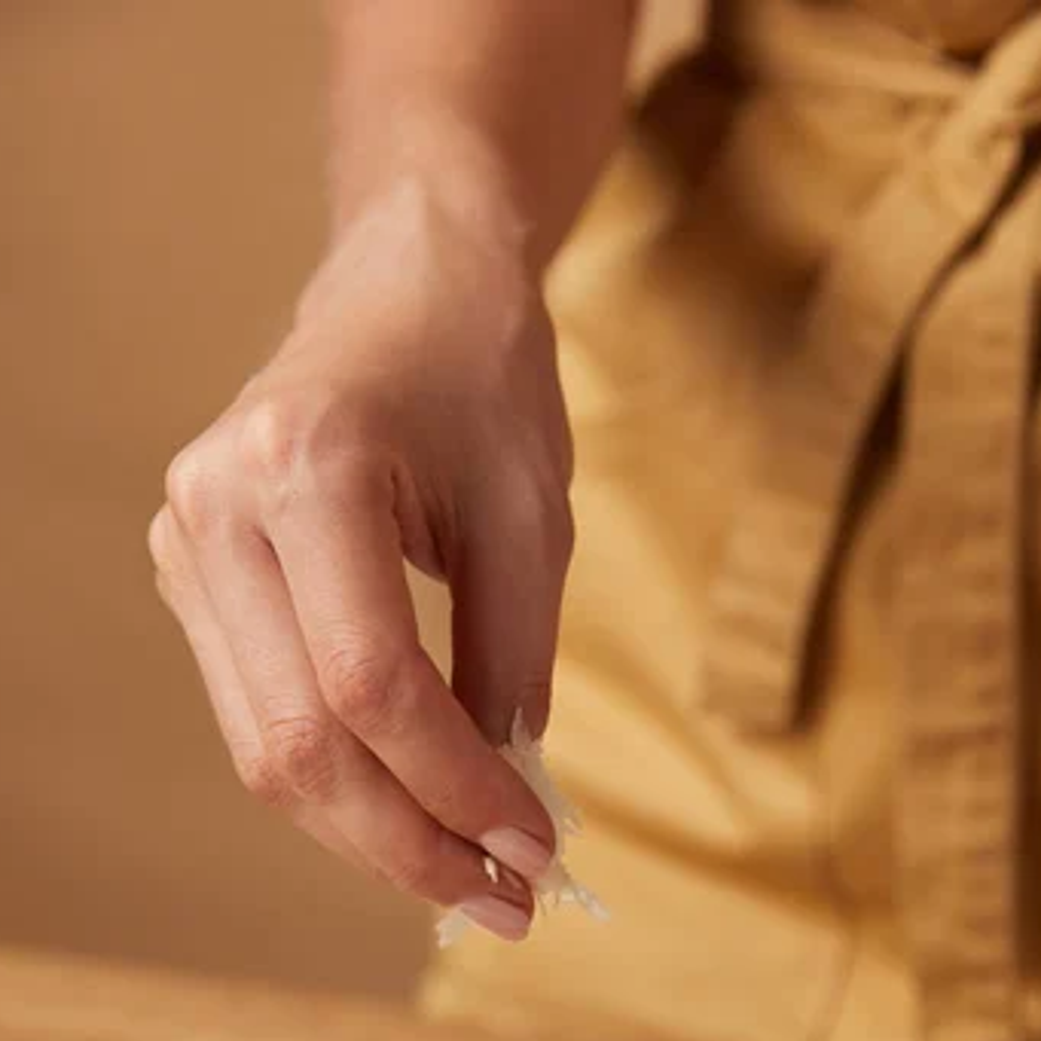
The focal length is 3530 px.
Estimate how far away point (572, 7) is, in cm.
94.5
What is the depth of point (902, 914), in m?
1.03
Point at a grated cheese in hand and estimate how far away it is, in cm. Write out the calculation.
Position in the image: (563, 825)
Endpoints: (523, 718), (538, 905)
Apparent span = √((538 - 523)² + (905 - 718)²) = 188 px
True span ≈ 3.8 cm
Depth = focal length × true span / apparent span = 3530 × 3.8 / 188 = 71.4 cm
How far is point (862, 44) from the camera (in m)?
1.00
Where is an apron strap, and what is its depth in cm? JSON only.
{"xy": [966, 651], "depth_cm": 98.9}
